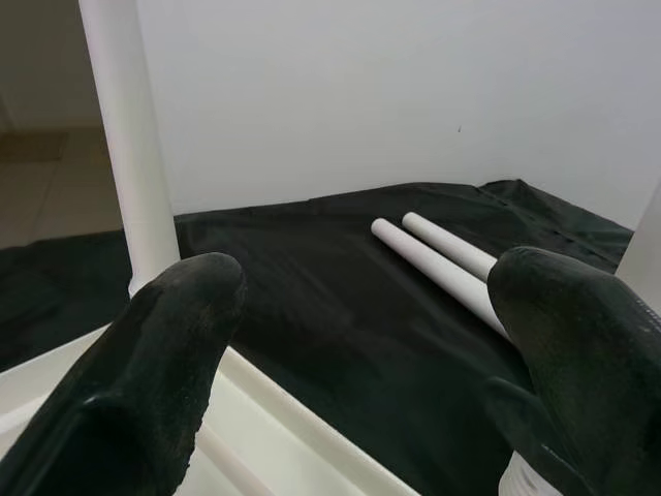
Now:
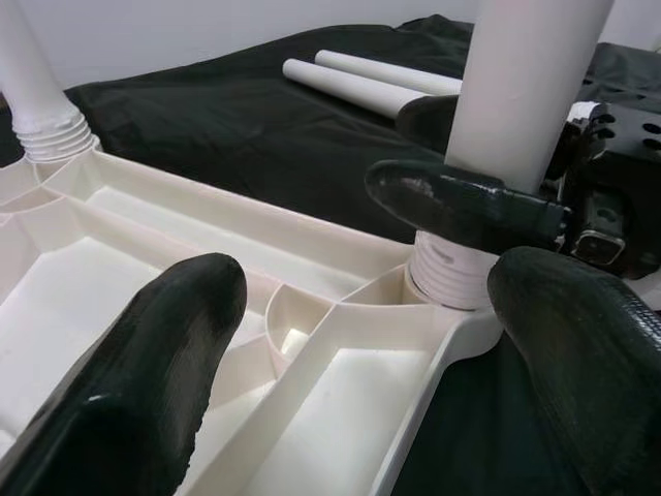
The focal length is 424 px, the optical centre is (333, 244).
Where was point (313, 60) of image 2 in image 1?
[401, 223]
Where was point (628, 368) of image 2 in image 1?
on the gripper
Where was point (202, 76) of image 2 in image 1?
[294, 220]
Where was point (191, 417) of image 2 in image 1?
on the gripper
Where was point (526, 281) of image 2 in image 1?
on the gripper
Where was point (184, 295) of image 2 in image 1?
on the gripper
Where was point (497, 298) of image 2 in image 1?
on the gripper
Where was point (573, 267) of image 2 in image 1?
on the gripper
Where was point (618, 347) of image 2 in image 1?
on the gripper
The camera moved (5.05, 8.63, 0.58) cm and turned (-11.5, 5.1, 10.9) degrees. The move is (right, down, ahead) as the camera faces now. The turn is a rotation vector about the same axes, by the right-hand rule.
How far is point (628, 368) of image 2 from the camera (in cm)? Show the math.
Same point in image 1: it moves with the camera, so can't triangulate
Depth by eye ≈ 6.0 cm
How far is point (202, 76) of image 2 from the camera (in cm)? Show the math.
Same point in image 1: (294, 220)
Lens distortion: small
With the camera's turn undone = (294, 220) rotated by (11.5, -5.1, -10.9) degrees = (241, 144)
Parallax in y = 144 − 76 = 68 px
Pixels from centre = 144 − 244 = -100 px
Depth = (focal length × move down − pixels from centre × move ahead) / parallax = (424 × 8.63 − (-100) × 0.58) / 68 = (3659.12 − (-58)) / 68 = 3717.12 / 68 = 54.7 cm
